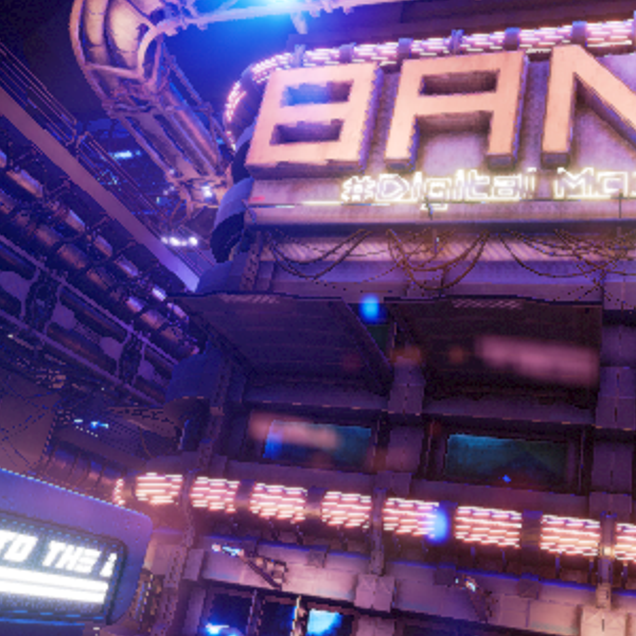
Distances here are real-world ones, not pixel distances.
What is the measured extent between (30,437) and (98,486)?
7153 mm

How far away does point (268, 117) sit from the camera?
2045 cm

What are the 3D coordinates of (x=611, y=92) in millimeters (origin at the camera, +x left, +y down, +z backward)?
(-7267, -5439, -16645)

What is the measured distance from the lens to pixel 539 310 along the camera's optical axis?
12.3 metres

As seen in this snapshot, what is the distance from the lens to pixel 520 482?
50.8 feet

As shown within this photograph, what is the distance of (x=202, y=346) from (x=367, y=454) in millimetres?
8884

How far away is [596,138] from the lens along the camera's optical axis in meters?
17.0

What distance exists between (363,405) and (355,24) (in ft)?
51.3

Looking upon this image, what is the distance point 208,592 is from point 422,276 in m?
9.86

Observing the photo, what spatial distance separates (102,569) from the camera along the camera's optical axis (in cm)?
536

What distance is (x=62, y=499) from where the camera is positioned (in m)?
4.95

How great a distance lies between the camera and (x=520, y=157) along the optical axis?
17.5 m

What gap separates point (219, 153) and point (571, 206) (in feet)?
60.1

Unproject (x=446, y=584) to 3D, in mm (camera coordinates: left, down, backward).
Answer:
(-2887, 5965, -14282)

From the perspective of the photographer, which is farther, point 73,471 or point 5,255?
point 73,471

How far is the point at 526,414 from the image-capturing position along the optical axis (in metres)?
15.5

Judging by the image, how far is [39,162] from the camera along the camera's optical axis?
76.1 feet

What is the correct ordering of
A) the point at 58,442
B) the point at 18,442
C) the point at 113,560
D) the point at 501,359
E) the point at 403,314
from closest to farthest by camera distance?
the point at 113,560 < the point at 403,314 < the point at 501,359 < the point at 18,442 < the point at 58,442

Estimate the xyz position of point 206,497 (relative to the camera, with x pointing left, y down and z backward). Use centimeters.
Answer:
(264, 447, -1665)

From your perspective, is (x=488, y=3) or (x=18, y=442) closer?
(x=488, y=3)

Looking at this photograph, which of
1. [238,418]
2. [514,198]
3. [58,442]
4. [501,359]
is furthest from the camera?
[58,442]

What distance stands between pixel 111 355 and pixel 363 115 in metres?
14.5

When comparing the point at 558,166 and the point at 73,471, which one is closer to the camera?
the point at 558,166
